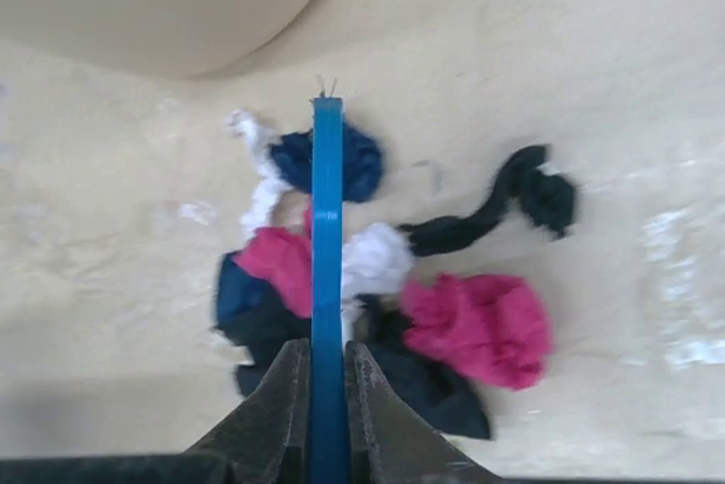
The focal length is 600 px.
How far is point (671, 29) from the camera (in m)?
0.265
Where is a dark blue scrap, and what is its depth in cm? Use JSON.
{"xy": [288, 152], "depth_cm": 30.7}
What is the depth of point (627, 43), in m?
0.271
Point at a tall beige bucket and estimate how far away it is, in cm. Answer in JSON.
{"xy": [167, 10], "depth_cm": 24.1}
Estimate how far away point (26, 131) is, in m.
0.379
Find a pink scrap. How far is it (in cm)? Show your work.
Pixel: (480, 320)
Edge pixels: (409, 329), (551, 333)
Size in pixels = √((551 − 409)² + (333 − 329)²) = 142 px
Physical size ≈ 6.5 cm
Distance from the camera = focal length × physical size / size in pixels = 600 × 6.5 / 142 = 27.5 cm
